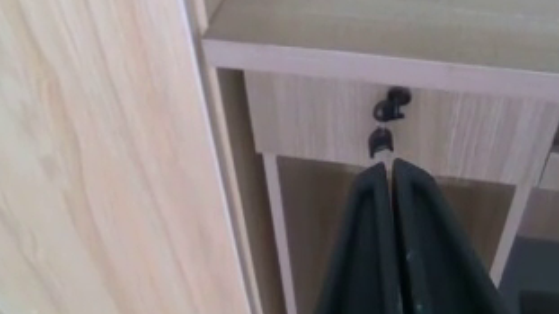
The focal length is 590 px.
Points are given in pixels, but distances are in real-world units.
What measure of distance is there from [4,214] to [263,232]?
0.324 metres

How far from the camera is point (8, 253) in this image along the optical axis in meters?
0.827

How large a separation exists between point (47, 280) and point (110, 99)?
1.280 ft

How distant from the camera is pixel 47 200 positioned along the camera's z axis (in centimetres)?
72.2

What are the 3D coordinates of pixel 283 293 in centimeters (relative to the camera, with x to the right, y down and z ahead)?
(0.7, 21.2, 88.9)

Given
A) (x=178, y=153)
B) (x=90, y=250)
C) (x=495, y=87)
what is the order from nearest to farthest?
(x=495, y=87), (x=178, y=153), (x=90, y=250)

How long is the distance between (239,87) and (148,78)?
9.5cm

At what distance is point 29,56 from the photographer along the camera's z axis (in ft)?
1.889

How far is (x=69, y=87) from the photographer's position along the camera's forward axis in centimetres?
59.2

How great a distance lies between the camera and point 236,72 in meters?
0.597

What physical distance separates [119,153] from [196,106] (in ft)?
0.397

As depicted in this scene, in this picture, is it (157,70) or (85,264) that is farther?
(85,264)

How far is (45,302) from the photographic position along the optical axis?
0.901 metres

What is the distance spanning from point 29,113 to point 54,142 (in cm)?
4.0

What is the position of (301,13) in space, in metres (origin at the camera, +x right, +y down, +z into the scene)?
(0.022, -0.130, 0.548)

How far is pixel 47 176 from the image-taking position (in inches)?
27.26

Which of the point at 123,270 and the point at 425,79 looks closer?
the point at 425,79

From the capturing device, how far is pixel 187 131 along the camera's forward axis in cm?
60.2

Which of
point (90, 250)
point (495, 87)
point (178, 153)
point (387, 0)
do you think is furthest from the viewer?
point (90, 250)

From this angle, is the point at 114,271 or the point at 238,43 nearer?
the point at 238,43

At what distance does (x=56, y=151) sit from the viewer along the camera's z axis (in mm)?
661

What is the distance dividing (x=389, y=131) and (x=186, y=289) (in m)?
0.407

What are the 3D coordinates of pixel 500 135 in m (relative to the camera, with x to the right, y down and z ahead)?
(0.209, -0.020, 0.540)
